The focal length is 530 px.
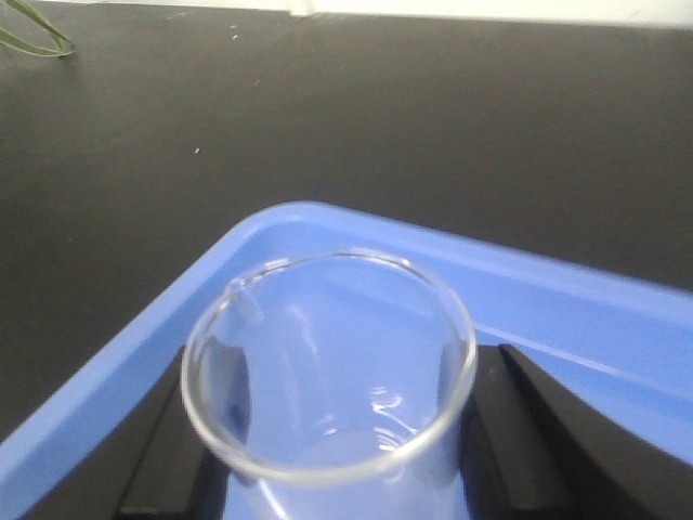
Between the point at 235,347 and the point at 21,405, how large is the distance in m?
0.220

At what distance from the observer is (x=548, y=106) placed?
42.7 cm

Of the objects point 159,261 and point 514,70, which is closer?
point 159,261

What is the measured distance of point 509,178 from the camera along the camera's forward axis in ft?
1.179

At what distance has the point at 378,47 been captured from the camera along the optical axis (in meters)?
0.578

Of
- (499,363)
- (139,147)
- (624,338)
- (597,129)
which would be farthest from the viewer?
(139,147)

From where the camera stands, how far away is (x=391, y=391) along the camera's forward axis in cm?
13.2

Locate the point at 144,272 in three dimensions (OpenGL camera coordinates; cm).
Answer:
(-12.6, -2.0, -33.5)

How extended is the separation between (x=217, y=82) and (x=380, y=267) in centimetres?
50.0

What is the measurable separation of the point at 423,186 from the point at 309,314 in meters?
0.254

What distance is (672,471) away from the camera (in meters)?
0.066

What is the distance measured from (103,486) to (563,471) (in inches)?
2.44

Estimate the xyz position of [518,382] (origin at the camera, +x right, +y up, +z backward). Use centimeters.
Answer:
(3.0, -2.5, -9.4)

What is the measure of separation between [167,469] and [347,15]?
0.663 meters

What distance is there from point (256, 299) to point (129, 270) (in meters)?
0.249

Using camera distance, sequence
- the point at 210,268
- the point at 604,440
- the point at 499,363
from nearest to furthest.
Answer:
the point at 604,440
the point at 499,363
the point at 210,268

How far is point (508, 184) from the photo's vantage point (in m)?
0.354

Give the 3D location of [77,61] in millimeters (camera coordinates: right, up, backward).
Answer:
(-342, 228, -686)

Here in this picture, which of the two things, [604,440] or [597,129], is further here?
[597,129]

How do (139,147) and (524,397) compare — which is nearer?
(524,397)

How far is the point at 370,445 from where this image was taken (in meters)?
0.135

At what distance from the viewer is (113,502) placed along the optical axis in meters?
0.068

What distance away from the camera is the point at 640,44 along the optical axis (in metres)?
0.487
